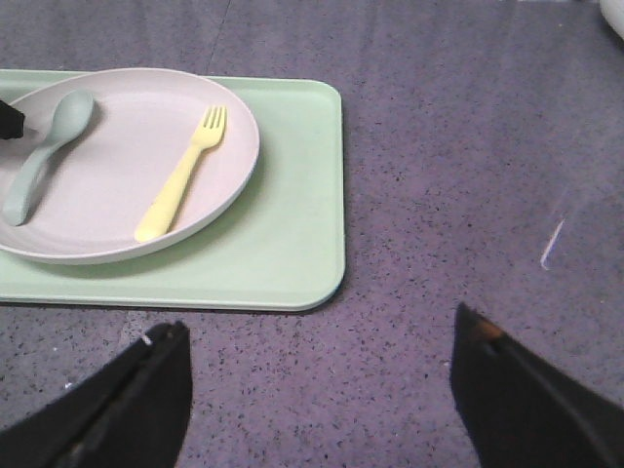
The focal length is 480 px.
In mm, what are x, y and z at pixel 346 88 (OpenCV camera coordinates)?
(38, -136, 487)

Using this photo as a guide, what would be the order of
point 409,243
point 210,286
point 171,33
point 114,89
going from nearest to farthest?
point 210,286 < point 409,243 < point 114,89 < point 171,33

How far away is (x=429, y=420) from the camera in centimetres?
26.2

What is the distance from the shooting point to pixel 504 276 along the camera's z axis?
1.077 ft

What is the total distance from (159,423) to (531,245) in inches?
12.40

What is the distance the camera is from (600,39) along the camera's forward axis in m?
0.558

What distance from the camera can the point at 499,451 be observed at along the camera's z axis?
0.091 meters

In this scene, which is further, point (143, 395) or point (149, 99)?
point (149, 99)

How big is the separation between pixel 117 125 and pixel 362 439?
1.103ft

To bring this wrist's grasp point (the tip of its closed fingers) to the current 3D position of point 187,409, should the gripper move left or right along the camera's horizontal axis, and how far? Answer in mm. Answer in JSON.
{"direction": "left", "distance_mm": 31}

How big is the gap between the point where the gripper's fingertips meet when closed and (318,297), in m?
0.188

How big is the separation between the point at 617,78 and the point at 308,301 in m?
0.426

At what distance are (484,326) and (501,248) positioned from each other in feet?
0.858

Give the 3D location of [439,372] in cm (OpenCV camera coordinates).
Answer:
(7.6, 8.7, 28.1)

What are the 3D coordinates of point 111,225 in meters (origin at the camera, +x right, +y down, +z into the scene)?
(-0.144, 0.002, 0.353)

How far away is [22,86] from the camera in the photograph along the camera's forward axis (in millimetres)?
481

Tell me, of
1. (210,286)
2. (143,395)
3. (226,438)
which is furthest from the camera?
(210,286)

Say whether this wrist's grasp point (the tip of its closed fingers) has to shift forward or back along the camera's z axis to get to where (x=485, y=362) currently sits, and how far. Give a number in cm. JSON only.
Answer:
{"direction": "back", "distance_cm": 2.1}

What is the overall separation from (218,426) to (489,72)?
1.427ft

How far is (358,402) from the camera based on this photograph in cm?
26.9

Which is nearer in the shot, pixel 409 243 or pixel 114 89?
pixel 409 243

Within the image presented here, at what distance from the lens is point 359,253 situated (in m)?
0.340

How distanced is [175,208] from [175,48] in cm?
26.3

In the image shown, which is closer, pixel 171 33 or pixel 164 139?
pixel 164 139

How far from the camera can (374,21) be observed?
23.10 inches

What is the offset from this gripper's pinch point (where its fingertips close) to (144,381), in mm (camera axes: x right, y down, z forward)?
(-33, -3, -27)

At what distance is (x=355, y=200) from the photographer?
377mm
